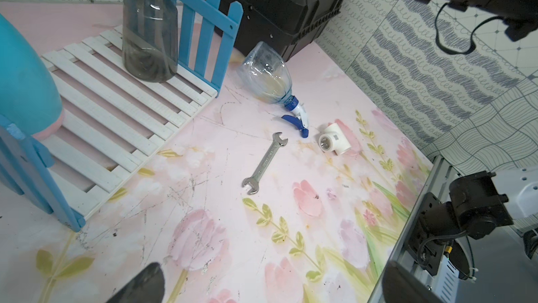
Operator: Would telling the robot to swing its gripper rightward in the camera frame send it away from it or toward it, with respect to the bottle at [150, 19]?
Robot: away from it
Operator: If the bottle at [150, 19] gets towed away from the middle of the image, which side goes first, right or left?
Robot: left
